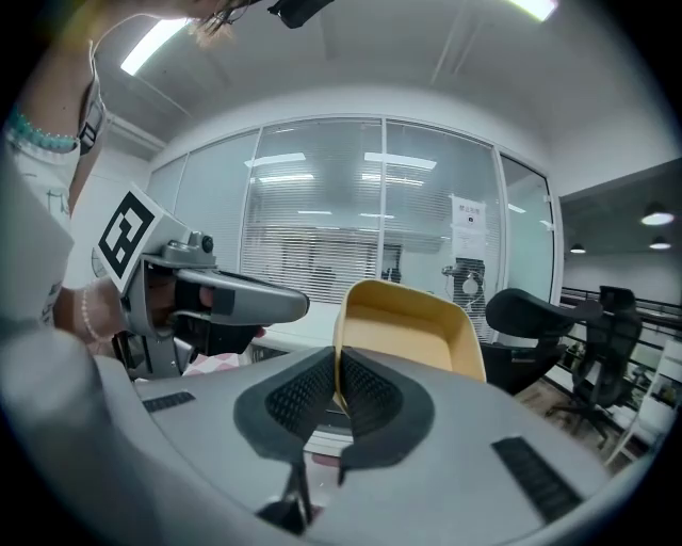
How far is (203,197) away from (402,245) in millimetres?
1833

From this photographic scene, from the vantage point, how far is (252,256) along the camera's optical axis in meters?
1.167

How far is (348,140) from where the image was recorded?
3.454ft

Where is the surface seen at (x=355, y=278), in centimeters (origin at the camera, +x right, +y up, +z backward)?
(9.9, -5.7, -110.3)

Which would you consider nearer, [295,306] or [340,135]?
[295,306]

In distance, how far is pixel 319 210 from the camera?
3.617 feet

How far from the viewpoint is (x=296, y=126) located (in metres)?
1.084

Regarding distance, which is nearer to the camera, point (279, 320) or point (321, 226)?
point (279, 320)

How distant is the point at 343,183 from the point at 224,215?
3.404 feet

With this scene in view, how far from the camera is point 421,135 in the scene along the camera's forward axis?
3.231ft

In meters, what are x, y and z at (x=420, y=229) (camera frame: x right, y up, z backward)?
(0.551, 0.283, -1.032)

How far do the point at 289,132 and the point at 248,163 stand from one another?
0.440 m

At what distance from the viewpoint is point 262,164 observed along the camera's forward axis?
112.6 centimetres

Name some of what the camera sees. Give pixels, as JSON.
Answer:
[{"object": "container", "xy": [410, 328]}]

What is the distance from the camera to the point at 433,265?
1036mm

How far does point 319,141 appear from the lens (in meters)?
1.075

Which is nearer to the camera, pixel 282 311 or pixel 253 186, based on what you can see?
pixel 282 311

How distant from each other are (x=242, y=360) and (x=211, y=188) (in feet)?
5.514
